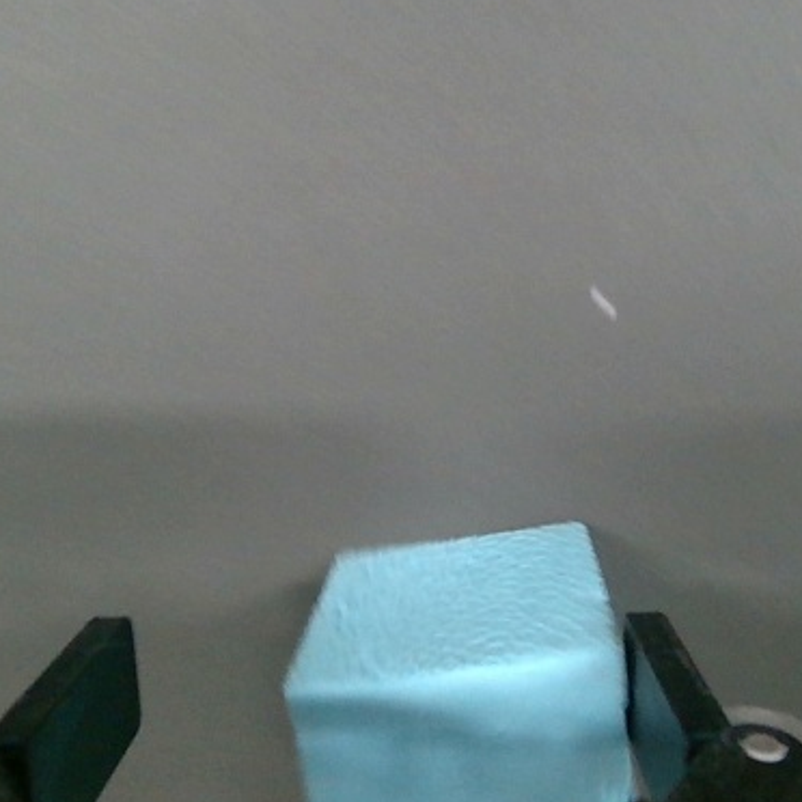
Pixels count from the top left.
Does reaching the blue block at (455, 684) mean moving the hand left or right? Right.
